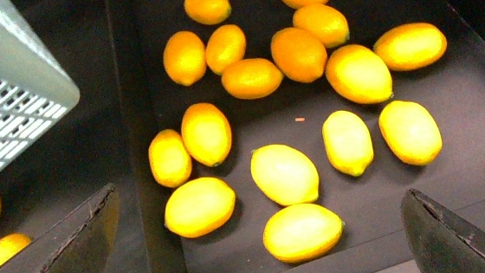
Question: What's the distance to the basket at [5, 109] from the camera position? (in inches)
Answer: 11.0

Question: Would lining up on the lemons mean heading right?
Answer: Yes.

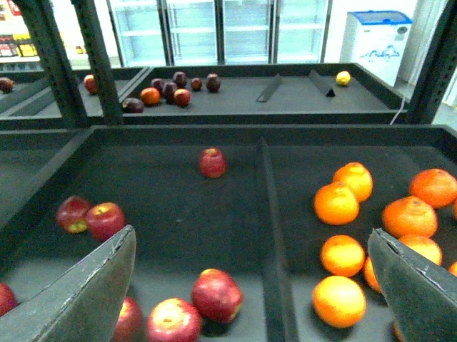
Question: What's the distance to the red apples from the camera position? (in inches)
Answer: 17.2

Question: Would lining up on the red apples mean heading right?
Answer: No.

